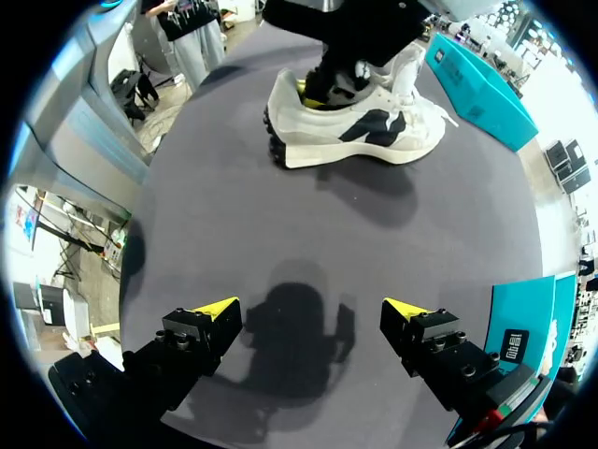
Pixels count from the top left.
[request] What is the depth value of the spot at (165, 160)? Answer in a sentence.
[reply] I'd say 259 mm.
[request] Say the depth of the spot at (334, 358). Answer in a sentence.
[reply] I'd say 201 mm.
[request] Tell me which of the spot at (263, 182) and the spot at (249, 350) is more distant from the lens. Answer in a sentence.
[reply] The spot at (263, 182), it's more distant.
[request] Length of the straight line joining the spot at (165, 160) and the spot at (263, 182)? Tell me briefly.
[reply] About 201 mm apart.
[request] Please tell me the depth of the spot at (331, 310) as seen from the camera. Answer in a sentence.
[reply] The spot at (331, 310) sits about 217 mm away.
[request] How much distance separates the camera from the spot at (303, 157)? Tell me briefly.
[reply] Somewhere near 245 mm.
